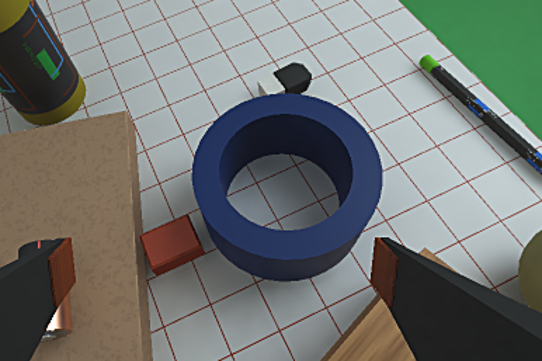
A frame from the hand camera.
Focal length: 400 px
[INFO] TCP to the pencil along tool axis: 145 millimetres.
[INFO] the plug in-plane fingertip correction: 48 millimetres to the right, then 59 millimetres up.
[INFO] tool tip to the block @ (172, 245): 108 millimetres.
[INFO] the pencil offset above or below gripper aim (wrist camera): 34 millimetres up.
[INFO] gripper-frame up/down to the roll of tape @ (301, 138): 23 millimetres up.
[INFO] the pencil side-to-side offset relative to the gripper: 185 millimetres to the right.
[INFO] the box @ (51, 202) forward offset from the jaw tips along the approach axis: 116 millimetres.
